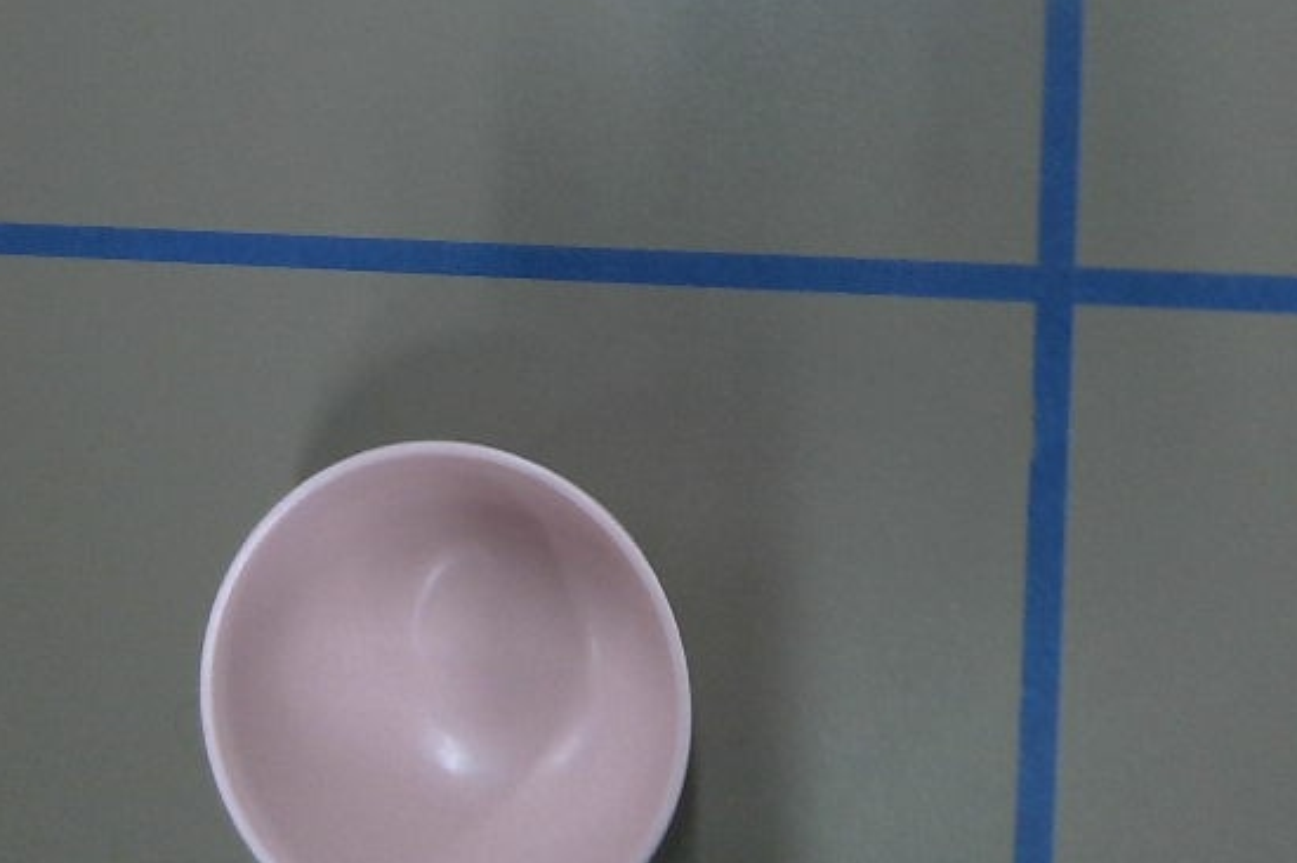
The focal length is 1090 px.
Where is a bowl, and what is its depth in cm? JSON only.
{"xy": [444, 663], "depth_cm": 31.3}
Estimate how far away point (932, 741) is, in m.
0.30
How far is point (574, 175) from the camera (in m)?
0.32
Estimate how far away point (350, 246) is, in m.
0.33
